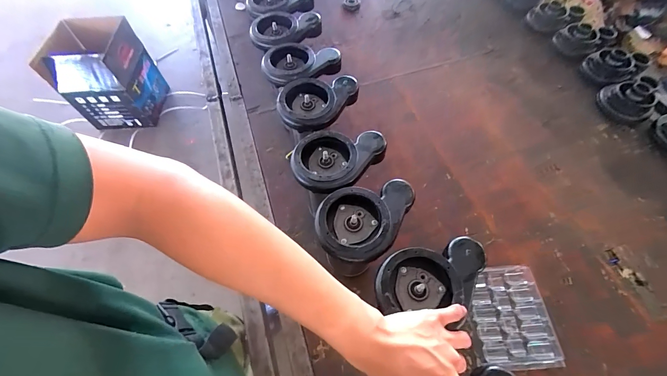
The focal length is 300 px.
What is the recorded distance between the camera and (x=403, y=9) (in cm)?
107.1

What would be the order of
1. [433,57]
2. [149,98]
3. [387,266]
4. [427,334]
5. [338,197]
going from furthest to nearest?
[149,98] → [433,57] → [338,197] → [387,266] → [427,334]

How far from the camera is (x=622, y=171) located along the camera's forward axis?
728mm

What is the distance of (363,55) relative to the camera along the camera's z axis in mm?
930

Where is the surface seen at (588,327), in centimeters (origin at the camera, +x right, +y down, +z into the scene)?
(46.1, 25.2, 55.0)

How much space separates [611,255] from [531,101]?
1.483ft

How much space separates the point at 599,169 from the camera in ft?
2.398

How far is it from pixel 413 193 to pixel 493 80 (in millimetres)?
636

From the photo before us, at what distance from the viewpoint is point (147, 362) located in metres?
0.274

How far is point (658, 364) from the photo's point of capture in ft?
1.702

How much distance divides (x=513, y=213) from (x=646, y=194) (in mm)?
315

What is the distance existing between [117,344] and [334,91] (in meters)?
0.519

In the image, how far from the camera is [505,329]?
21.26 inches

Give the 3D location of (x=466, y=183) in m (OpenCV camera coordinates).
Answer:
(0.311, -0.011, 0.711)

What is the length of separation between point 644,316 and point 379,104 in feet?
2.300

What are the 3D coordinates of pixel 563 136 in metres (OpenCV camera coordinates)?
(0.593, -0.132, 0.785)

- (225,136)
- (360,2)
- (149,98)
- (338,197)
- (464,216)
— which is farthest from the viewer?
(149,98)

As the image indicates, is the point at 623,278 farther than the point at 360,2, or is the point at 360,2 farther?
the point at 360,2

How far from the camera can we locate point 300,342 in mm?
541

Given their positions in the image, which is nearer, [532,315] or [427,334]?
[427,334]

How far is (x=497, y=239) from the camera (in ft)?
2.088

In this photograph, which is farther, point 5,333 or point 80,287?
point 80,287

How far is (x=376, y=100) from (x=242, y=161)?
39.3cm
